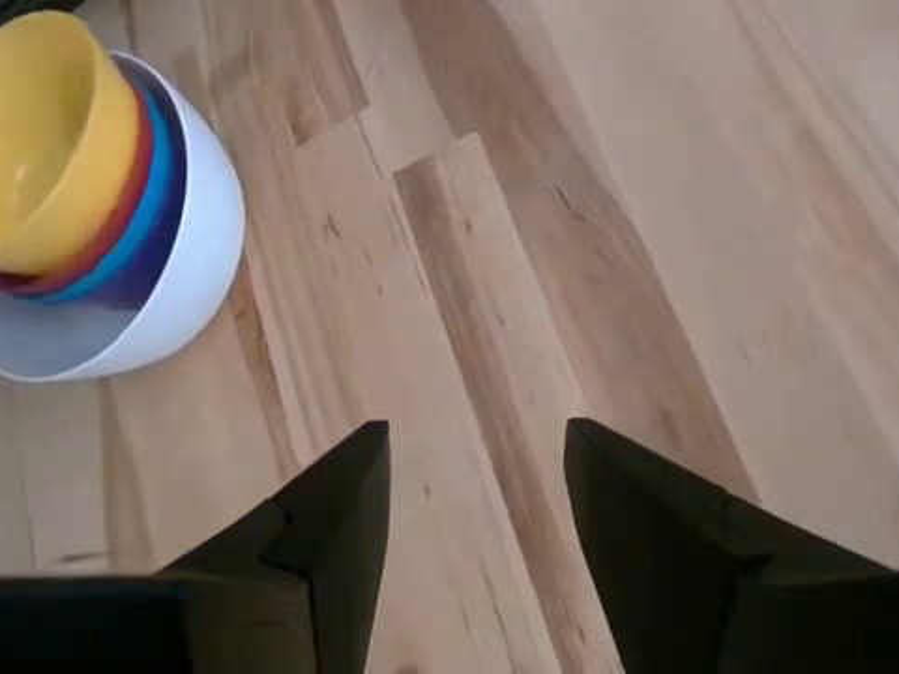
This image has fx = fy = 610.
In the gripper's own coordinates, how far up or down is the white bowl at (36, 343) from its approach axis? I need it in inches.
down 1.9 inches
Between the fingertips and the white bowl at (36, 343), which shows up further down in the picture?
the fingertips
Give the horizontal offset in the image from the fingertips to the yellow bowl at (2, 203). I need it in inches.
left 8.5 inches
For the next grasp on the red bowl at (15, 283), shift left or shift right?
left
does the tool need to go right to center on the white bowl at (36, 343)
no
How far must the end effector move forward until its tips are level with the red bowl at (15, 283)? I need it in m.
0.160 meters
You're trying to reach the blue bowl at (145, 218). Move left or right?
left
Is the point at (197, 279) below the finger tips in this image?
no
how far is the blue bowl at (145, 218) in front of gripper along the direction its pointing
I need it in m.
0.156 meters
